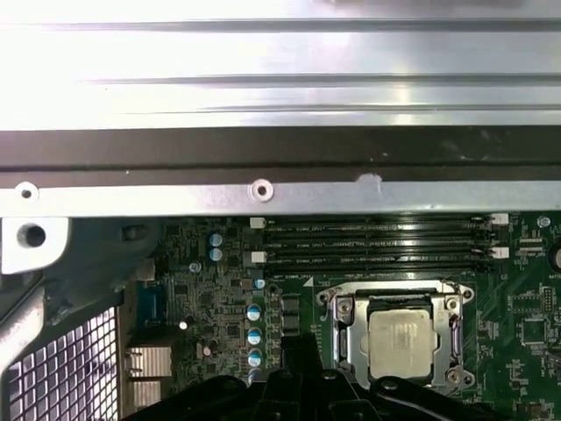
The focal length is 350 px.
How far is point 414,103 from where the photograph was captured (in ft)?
0.823

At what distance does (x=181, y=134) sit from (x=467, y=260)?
21.1 cm

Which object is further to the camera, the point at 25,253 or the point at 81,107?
the point at 81,107

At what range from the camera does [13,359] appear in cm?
8.9

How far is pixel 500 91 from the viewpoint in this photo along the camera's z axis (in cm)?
25.2

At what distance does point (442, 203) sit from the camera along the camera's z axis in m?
0.074

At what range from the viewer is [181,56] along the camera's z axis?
9.67 inches

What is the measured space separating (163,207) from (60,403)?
11.6 centimetres

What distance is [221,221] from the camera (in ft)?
0.728

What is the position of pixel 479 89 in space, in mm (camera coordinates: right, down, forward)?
(147, -91, 251)

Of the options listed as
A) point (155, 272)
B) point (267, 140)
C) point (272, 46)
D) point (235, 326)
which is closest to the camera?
point (267, 140)

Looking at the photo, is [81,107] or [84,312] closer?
[84,312]

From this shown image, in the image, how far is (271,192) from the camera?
0.241ft

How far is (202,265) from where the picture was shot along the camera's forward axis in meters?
0.221

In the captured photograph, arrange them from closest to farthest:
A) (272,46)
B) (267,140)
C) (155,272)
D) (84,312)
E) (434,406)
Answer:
1. (267,140)
2. (434,406)
3. (84,312)
4. (155,272)
5. (272,46)

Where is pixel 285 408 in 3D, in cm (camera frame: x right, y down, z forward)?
(0.2, 5.1, 9.0)

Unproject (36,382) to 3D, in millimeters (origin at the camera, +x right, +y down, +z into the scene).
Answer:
(-86, 60, 122)

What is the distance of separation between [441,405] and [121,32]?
28.2cm

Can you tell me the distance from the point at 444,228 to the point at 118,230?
191 millimetres

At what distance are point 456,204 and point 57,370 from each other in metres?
0.152

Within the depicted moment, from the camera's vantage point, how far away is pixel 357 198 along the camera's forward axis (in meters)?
0.074

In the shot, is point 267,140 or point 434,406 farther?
point 434,406
